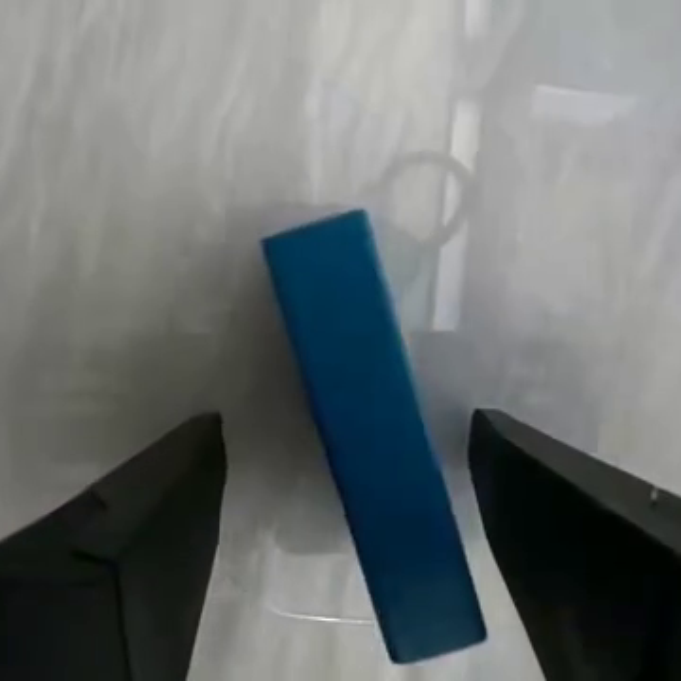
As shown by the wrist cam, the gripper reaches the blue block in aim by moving up.
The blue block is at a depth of 4in.
